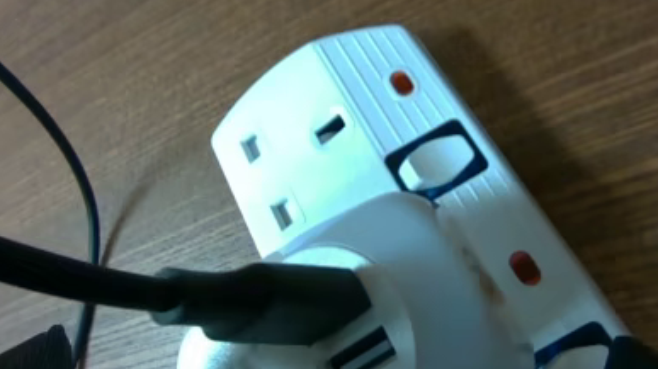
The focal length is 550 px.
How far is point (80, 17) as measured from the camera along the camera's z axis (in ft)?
0.826

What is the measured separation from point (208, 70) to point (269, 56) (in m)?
0.028

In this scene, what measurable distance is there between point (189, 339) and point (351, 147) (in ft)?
0.194

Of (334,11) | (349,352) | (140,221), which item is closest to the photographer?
(349,352)

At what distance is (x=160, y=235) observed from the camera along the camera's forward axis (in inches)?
8.00

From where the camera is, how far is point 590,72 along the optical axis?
13.6 centimetres

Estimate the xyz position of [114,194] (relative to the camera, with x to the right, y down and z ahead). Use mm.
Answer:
(-85, 4, 219)

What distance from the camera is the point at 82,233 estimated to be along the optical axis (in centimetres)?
22.6

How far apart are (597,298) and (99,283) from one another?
0.098 metres

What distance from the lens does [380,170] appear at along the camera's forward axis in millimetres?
135

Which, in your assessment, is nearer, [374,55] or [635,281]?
[635,281]

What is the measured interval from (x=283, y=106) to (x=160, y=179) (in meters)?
0.079

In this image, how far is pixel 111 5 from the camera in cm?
24.1

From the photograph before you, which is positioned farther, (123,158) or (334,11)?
(123,158)

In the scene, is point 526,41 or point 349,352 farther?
point 526,41

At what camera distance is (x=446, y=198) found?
12.7cm

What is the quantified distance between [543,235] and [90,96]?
0.644 feet

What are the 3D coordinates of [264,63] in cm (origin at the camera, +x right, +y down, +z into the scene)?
(-2.2, -4.2, 19.1)

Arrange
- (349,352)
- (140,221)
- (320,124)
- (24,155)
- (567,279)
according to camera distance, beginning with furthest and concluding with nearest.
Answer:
(24,155) > (140,221) > (320,124) > (567,279) > (349,352)

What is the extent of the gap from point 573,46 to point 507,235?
5.6cm

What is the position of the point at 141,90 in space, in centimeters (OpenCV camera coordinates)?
(-7.5, -3.8, 22.1)

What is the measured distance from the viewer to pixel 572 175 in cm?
13.5

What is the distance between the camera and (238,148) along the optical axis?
15.6cm
